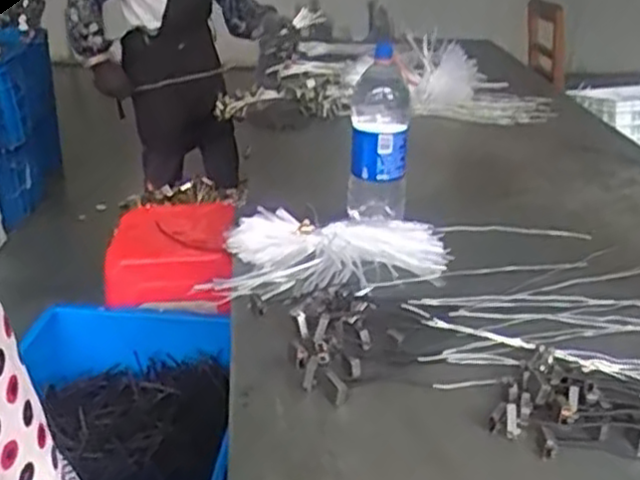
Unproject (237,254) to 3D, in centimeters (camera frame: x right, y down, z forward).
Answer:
(-13.8, 2.4, 126.2)

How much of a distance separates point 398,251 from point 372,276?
0.298 ft

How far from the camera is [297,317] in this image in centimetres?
104.0

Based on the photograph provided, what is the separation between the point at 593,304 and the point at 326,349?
1.455 feet

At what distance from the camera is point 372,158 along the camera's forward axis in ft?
4.42

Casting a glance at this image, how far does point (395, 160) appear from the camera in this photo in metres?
1.32

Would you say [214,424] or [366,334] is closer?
[366,334]

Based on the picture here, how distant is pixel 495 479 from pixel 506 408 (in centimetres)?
8.9

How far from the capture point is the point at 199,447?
50.75 inches

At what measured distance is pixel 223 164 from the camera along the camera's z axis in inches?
106.61

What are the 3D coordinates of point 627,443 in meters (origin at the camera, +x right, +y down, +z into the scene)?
(0.351, 0.232, 0.846)

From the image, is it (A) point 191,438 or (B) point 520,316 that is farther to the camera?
(A) point 191,438

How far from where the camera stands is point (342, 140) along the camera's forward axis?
2033 millimetres

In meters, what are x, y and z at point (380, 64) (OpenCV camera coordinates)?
(0.107, -0.308, 1.316)

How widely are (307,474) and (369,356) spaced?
23.4cm

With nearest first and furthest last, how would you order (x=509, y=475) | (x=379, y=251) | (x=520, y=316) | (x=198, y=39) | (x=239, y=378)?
1. (x=509, y=475)
2. (x=239, y=378)
3. (x=520, y=316)
4. (x=379, y=251)
5. (x=198, y=39)

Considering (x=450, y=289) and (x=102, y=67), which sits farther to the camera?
(x=102, y=67)

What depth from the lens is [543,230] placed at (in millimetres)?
1510

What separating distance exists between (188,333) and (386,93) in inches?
24.34

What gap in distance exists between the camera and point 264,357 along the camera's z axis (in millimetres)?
983

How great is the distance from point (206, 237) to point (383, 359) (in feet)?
2.48

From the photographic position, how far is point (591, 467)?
2.686 ft

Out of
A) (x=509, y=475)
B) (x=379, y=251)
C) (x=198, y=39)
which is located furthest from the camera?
(x=198, y=39)
